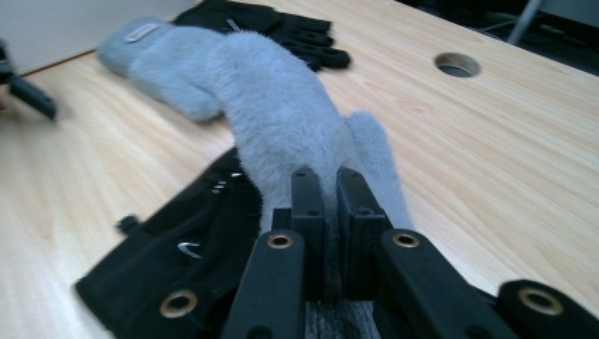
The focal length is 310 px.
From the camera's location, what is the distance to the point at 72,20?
32.3 centimetres

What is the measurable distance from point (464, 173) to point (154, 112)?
275 millimetres

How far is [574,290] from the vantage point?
19.0 cm

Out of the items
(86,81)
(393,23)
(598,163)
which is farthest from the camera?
(393,23)

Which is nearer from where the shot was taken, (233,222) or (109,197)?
(233,222)

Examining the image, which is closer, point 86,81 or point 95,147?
point 95,147

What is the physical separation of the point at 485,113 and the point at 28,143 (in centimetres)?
40.9

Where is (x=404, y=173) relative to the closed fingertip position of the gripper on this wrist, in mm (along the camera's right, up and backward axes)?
(75, 6, -130)

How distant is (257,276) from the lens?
0.198ft

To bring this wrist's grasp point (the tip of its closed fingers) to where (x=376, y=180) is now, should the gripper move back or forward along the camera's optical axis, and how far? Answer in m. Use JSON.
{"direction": "forward", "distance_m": 0.062}

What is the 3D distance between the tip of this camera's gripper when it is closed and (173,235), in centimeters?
12.2

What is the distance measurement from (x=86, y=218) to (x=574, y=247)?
1.106 feet

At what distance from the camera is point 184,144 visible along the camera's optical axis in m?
0.258

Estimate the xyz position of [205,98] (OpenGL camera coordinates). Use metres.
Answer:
(-0.080, 0.062, -0.263)

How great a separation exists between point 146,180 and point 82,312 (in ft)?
0.314

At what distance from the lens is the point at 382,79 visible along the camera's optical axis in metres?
0.318

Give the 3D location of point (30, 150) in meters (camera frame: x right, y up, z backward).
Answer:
(-0.225, 0.017, -0.255)

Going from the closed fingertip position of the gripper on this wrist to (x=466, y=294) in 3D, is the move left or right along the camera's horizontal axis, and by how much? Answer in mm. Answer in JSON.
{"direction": "right", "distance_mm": 21}

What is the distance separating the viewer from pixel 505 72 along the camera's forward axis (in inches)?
13.05

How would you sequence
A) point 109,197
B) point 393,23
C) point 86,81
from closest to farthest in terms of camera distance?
point 109,197 → point 86,81 → point 393,23

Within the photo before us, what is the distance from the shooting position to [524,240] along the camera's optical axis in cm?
21.0

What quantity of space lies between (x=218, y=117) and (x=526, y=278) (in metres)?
0.262

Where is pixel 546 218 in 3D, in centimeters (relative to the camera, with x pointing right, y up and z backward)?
(18.0, -3.5, -22.1)

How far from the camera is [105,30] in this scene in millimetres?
349

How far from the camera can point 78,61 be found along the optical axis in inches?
13.18

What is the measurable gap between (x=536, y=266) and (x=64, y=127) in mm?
385
